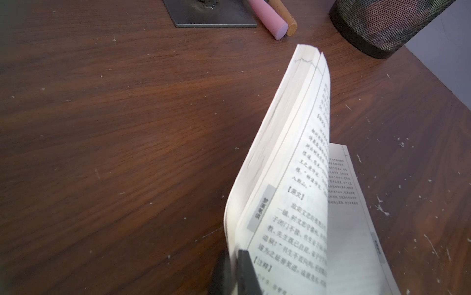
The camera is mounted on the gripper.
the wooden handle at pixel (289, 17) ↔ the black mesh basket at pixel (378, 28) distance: 20.8 centimeters.
